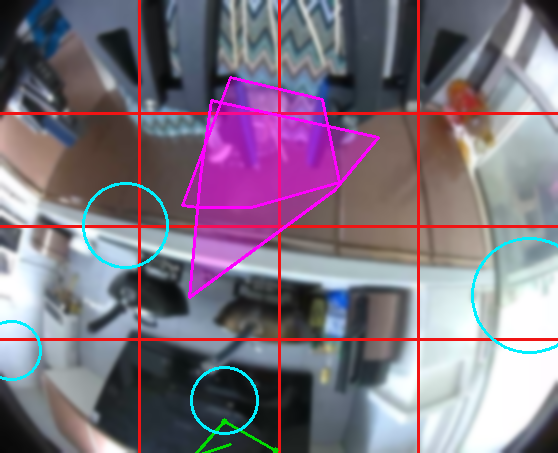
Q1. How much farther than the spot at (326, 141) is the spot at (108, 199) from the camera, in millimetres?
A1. That's about 371 mm.

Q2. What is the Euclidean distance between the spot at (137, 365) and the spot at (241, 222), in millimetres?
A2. Close to 876 mm.

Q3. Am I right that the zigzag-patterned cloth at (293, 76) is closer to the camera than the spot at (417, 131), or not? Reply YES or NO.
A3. YES

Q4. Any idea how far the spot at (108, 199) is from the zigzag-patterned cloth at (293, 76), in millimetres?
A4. Roughly 581 mm in a straight line.

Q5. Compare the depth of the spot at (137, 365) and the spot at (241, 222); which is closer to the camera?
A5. The spot at (241, 222) is closest.

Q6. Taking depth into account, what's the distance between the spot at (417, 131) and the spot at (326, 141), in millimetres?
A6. 737 mm

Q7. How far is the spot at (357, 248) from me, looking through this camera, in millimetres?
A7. It's 436 mm away.

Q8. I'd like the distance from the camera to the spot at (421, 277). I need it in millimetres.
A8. Around 406 mm.

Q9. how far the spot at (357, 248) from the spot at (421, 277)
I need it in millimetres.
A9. Just about 179 mm.

